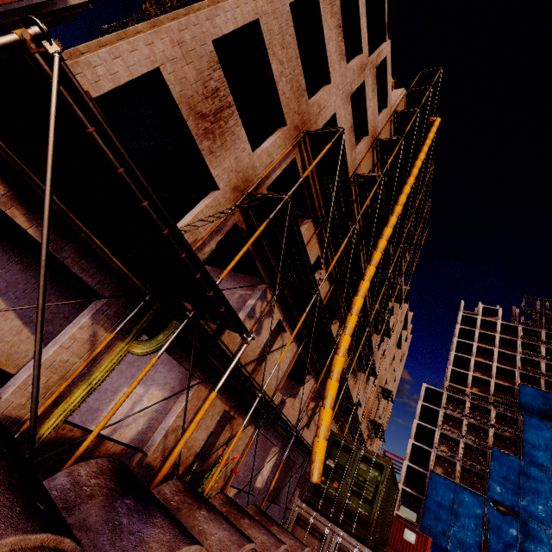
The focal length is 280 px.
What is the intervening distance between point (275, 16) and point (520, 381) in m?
82.6

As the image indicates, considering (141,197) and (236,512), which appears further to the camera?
(236,512)

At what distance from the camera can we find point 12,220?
4441mm

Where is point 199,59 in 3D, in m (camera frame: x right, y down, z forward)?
(-1.79, -5.07, 6.47)

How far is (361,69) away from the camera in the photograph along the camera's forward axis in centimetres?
1388

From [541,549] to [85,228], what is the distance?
66.7 metres

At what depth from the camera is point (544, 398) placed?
53688 mm

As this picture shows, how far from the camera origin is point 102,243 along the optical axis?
16.3ft

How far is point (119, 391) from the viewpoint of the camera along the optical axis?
31.4 feet

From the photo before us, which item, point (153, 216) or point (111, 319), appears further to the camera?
point (111, 319)

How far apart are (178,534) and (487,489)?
212 feet

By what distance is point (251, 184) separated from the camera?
870cm

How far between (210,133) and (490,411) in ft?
235

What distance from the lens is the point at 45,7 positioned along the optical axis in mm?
27016

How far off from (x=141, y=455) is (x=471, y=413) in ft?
232

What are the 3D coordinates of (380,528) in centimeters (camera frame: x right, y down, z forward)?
(400, 963, 1054)

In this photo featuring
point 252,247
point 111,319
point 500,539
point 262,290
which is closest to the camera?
point 111,319

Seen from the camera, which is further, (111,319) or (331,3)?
(331,3)

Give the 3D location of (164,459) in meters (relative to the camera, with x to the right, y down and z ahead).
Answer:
(-3.14, 5.16, 7.77)

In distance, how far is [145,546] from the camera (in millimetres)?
1803

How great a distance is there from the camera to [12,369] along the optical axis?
432 inches

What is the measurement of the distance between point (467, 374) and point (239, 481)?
2591 inches

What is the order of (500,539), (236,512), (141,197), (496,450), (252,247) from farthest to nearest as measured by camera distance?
(496,450), (500,539), (252,247), (236,512), (141,197)
